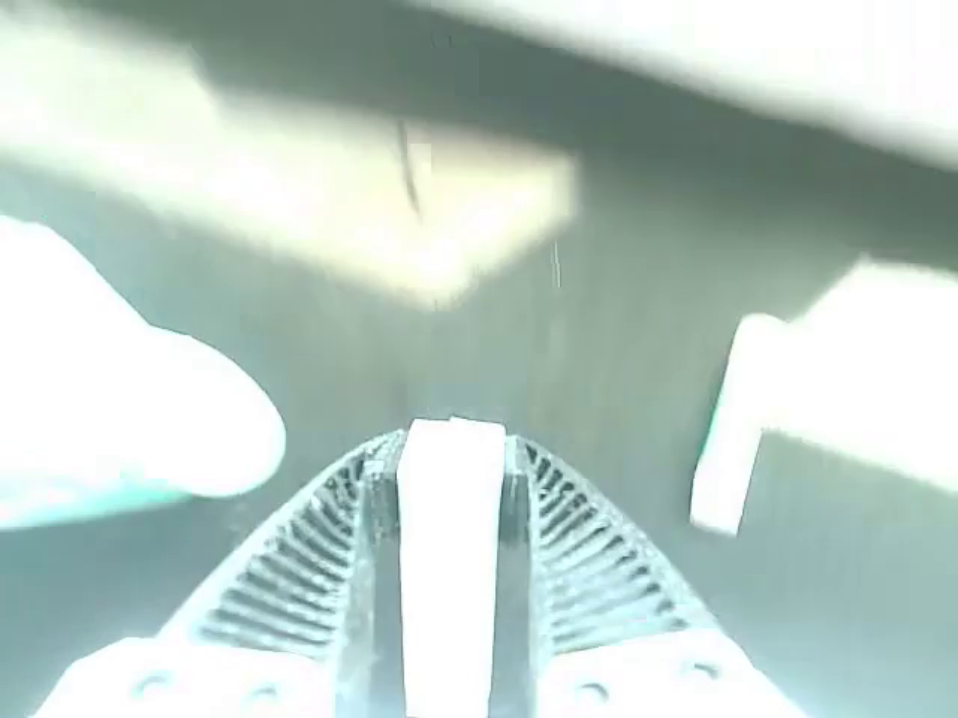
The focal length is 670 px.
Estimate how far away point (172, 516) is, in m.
0.28
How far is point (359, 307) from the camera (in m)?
0.31
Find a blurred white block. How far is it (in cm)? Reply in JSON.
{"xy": [756, 428], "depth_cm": 30.6}
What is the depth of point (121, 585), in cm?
26.9
